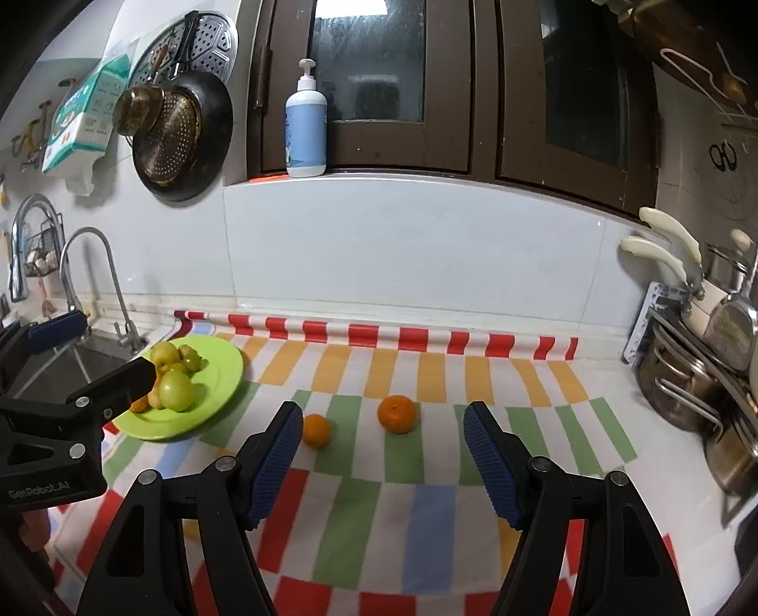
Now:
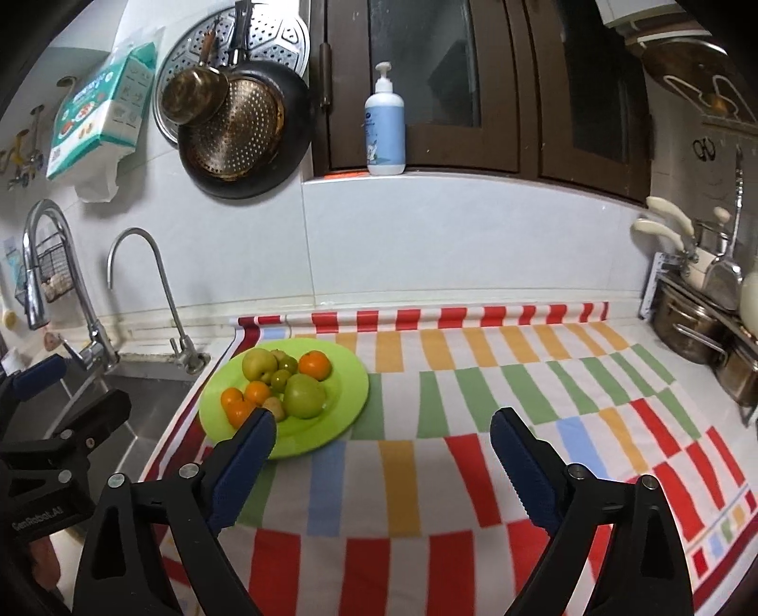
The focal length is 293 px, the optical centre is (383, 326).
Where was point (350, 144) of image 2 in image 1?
[279, 146]
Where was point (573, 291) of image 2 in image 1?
[530, 320]
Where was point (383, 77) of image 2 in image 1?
[306, 74]
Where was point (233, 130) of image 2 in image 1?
[165, 140]
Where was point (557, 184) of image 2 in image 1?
[521, 188]
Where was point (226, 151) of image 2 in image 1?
[159, 160]
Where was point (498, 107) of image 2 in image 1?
[447, 98]
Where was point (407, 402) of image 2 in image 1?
[265, 417]
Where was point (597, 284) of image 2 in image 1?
[567, 314]
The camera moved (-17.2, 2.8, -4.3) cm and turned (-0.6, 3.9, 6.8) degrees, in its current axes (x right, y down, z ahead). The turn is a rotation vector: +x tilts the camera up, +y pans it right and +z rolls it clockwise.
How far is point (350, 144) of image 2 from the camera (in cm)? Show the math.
Same point in image 1: (279, 146)
Lens distortion: too large to triangulate
Depth ≈ 41.8 cm
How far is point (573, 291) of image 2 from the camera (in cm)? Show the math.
Same point in image 1: (530, 320)
Lens distortion: too large to triangulate
Depth ≈ 48.3 cm
